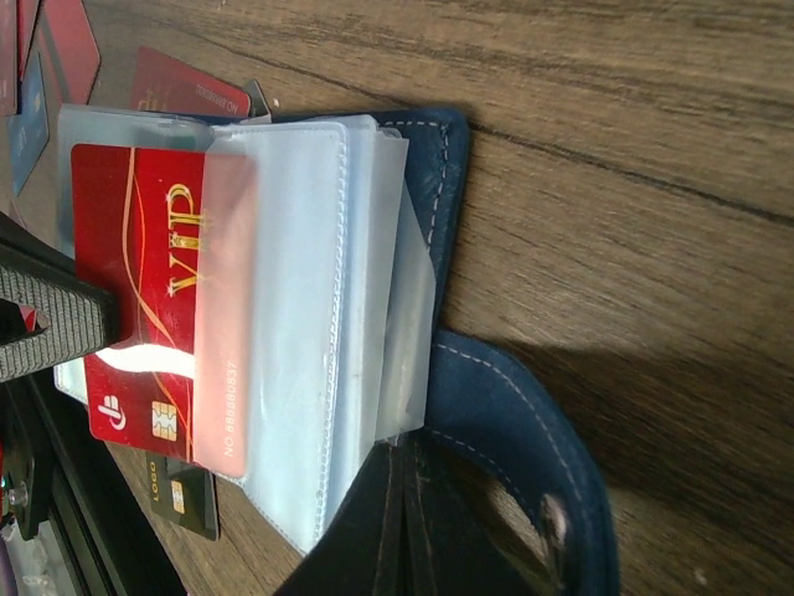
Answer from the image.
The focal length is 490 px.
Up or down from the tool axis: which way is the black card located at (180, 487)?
down
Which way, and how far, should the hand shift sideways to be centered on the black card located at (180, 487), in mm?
left 78 millimeters
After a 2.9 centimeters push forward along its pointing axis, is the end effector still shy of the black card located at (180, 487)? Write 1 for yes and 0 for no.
1
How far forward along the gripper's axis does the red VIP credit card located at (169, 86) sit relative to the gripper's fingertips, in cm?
10.8 centimeters
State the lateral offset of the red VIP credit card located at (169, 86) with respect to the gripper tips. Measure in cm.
left 8.1 centimeters
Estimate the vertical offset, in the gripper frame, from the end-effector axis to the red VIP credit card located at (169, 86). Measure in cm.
up 6.7 centimeters
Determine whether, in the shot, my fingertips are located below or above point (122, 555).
above
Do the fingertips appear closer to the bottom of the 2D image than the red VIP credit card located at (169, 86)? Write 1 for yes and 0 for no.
1
